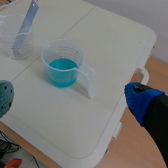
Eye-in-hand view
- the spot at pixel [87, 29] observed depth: 48.4 cm.
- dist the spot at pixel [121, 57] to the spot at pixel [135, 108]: 35.5 cm.
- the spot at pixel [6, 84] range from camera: 9.8 cm.
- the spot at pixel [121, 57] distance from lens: 43.0 cm.
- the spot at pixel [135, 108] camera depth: 10.0 cm.
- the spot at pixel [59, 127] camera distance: 29.7 cm.
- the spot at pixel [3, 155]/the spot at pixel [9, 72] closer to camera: The spot at pixel [9, 72].
